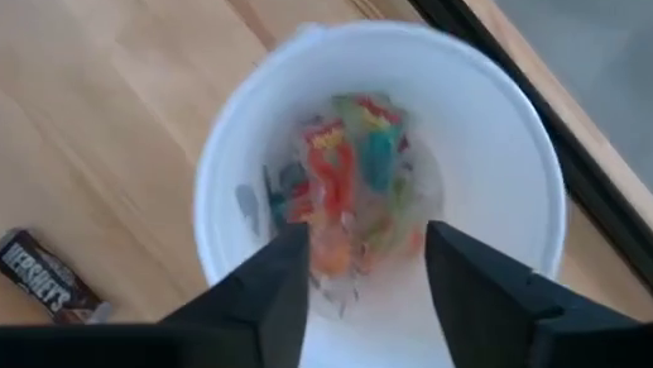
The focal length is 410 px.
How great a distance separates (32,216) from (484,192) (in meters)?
0.29

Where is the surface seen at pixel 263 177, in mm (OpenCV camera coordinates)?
(-35, -4, 231)

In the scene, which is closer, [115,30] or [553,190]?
[553,190]

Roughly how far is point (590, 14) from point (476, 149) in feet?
4.10

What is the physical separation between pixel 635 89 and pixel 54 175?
1384mm

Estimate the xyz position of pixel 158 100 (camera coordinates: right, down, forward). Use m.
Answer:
(-0.114, -0.057, 0.278)

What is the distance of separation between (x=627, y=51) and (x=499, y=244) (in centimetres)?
128.8

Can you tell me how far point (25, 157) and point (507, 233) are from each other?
30.6 centimetres

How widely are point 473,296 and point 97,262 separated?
27.6 cm

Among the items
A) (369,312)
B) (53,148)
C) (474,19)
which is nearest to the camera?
(369,312)

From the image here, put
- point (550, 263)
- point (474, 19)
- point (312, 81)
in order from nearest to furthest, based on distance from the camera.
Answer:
point (550, 263)
point (312, 81)
point (474, 19)

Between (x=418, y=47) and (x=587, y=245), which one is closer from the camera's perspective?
(x=418, y=47)

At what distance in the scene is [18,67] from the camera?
28.0 centimetres

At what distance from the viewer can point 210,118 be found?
0.28 metres

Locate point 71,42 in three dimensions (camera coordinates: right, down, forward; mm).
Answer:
(-176, -97, 279)

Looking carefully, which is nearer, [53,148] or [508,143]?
[508,143]

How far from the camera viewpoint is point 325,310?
20.7cm

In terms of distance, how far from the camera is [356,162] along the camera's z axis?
22.4 centimetres

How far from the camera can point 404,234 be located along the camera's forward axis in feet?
0.77

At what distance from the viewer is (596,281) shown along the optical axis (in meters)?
0.27

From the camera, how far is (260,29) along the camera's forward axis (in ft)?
0.91

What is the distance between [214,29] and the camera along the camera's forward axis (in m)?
0.28

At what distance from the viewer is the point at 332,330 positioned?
7.59 inches
